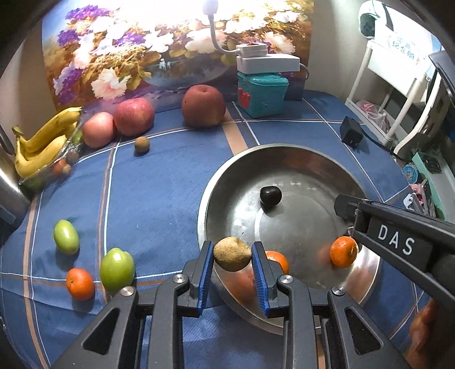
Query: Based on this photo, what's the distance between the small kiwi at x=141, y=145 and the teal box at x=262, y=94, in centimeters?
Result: Looks like 21.5 cm.
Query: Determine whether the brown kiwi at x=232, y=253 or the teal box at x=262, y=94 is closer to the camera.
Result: The brown kiwi.
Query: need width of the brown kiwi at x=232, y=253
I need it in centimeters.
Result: Roughly 2.5 cm.
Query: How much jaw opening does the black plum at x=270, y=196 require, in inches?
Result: It measures about 1.0 in.
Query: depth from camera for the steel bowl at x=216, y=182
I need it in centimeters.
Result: The depth is 18.4 cm.
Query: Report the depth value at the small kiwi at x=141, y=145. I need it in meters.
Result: About 0.232 m.
